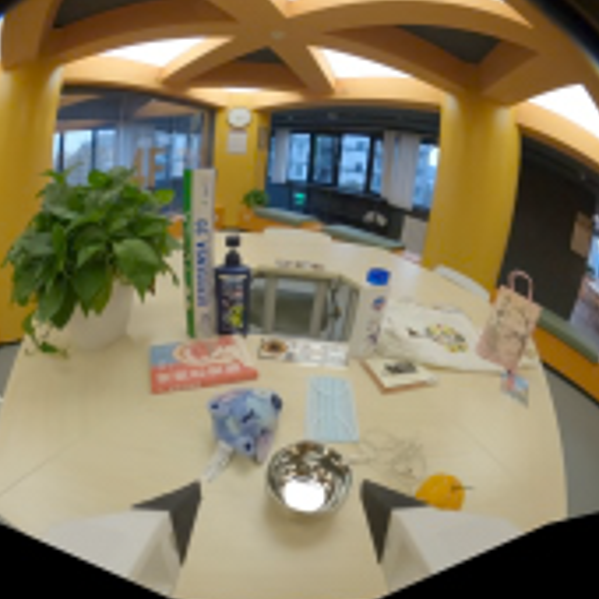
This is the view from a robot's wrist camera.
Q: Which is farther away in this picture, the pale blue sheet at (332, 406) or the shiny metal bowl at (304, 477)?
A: the pale blue sheet
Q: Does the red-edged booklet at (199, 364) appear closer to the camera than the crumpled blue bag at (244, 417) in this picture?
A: no
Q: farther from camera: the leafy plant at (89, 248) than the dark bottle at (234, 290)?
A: no
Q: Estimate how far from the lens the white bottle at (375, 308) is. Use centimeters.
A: 64.9 centimeters
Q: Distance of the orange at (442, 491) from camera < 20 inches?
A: yes
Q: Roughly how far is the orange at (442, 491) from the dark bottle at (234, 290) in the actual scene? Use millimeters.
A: 543 millimeters
